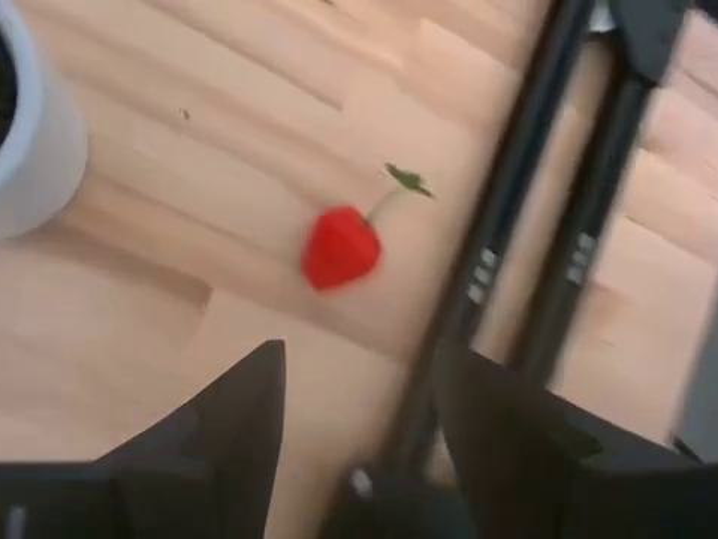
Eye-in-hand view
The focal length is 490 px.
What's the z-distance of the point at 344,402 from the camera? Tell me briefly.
The distance between the lens and the point at 344,402 is 0.259 m.

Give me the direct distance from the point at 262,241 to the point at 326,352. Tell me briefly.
From the point at 262,241 to the point at 326,352 it is 0.067 m.

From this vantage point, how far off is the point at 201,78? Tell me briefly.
The point at 201,78 has a depth from the camera of 0.238 m.

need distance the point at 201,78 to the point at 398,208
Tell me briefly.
The 3D distance between the point at 201,78 and the point at 398,208 comes to 0.123 m.

